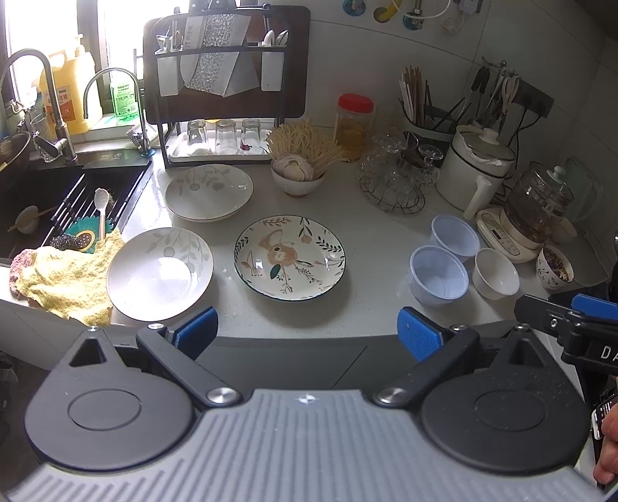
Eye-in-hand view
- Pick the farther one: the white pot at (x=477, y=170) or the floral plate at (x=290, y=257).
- The white pot
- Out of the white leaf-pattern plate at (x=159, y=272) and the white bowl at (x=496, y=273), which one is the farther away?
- The white bowl
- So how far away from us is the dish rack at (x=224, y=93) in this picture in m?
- Approx. 0.557 m
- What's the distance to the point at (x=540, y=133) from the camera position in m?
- Approx. 0.781 m
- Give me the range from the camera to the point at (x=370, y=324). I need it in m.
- Approx. 0.440 m
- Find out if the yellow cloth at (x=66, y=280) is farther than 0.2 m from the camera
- Yes
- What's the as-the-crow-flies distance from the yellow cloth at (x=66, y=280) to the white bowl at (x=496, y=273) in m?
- Approx. 0.867 m
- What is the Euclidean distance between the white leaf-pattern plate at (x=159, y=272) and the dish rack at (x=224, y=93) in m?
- Approx. 0.400 m
